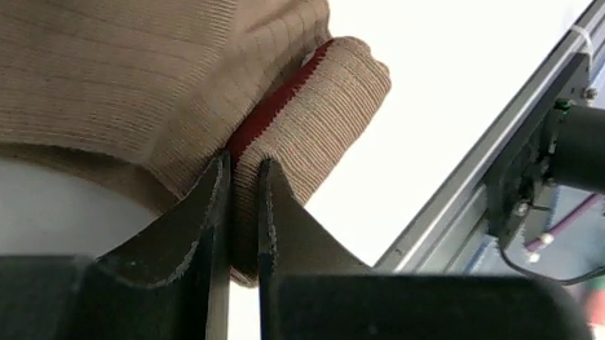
<question>If the red strip drifted to the left in the image, would it gain clearance from the long tan-brown cloth sock located at (85, 1)?</question>
<answer>no</answer>
<question>Would a robot be mistaken if it reported that the red strip appears right of the long tan-brown cloth sock located at (85, 1) in the camera image?</question>
<answer>no</answer>
<question>If you convert top-origin pixel y to y-up coordinates using y' = height - y, which has the larger y', the red strip or the long tan-brown cloth sock located at (85, 1)?</question>
<answer>the long tan-brown cloth sock</answer>
